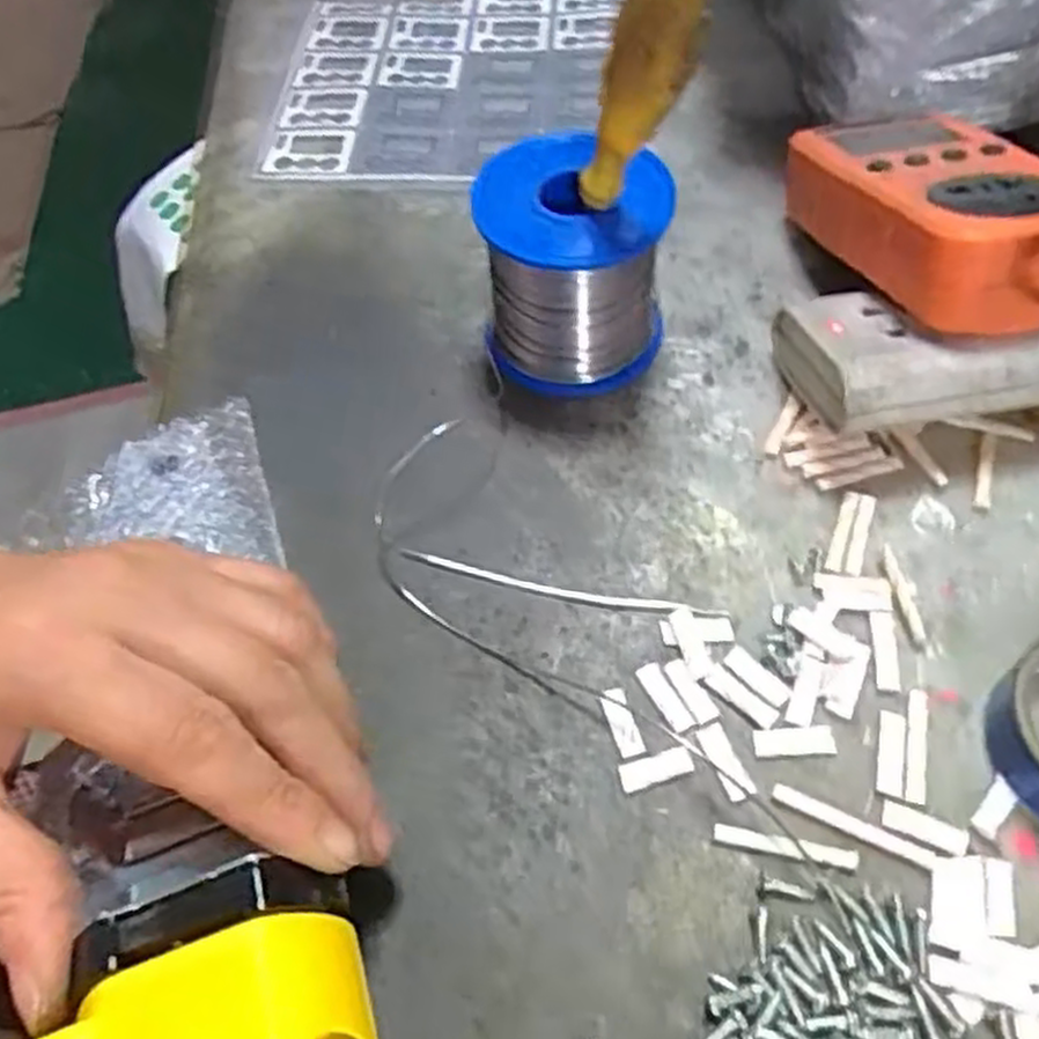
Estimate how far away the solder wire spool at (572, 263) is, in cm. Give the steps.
Opposite edges: (577, 132), (575, 396)
Physical span ≈ 9.2 cm
Span in pixels = √((577 − 575)² + (396 − 132)²) = 264 px
Focal length ≈ 900 px
Distance from the camera = focal length × physical span ÷ span in pixels = 900 × 9.2 ÷ 264 = 31.4 cm
